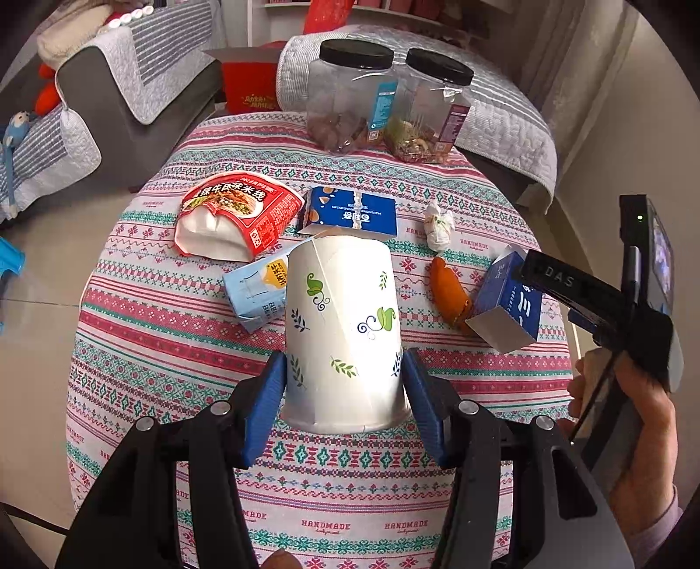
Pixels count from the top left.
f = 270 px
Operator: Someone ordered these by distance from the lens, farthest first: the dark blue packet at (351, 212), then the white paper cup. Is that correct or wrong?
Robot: correct
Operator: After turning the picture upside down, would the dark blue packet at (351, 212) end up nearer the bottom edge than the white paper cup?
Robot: yes
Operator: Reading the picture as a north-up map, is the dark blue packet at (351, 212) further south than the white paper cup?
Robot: no
